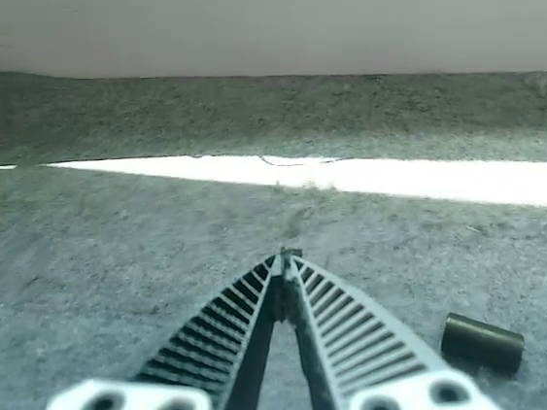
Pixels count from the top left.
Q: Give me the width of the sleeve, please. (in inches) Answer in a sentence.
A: It's about 0.8 inches across.
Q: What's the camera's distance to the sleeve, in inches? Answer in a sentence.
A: The camera is 7.9 inches from the sleeve.
